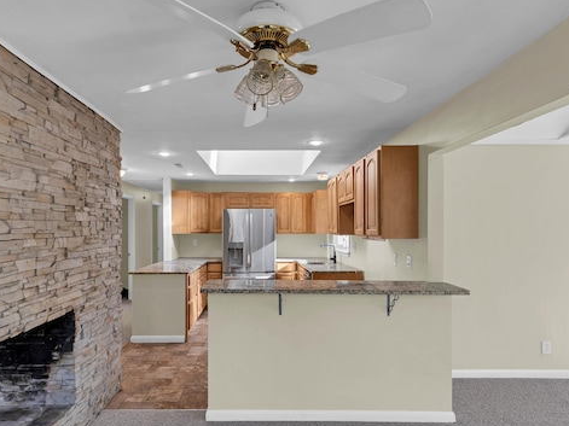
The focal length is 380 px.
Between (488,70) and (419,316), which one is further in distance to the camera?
(419,316)

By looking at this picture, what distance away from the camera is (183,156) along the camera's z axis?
4.49 meters

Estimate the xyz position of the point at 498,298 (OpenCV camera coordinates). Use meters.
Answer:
(1.92, 0.78, 3.59)

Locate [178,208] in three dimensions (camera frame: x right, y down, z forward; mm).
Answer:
(-1828, -80, 6469)

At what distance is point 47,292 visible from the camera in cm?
201

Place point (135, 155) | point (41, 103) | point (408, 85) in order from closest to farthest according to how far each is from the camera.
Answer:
1. point (41, 103)
2. point (408, 85)
3. point (135, 155)

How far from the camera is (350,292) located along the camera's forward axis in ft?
8.52

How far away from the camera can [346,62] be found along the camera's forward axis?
208cm

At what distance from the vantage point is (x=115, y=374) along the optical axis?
9.76 feet

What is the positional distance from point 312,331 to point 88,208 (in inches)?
69.9

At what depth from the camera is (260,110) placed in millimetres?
2018

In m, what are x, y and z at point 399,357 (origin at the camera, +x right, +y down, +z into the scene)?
(0.81, 1.03, 2.77)

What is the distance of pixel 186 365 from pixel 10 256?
8.01 feet

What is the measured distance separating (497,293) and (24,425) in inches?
148

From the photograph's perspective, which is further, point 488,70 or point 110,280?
point 110,280

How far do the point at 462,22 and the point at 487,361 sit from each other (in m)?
3.02

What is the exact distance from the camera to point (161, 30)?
1687 millimetres

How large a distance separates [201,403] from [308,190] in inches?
187

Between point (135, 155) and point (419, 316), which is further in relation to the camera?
point (135, 155)

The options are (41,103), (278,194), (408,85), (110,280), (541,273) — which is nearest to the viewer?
(41,103)

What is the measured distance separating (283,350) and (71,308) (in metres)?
1.44

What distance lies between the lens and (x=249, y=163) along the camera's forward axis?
19.9 ft

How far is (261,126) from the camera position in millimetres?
3316
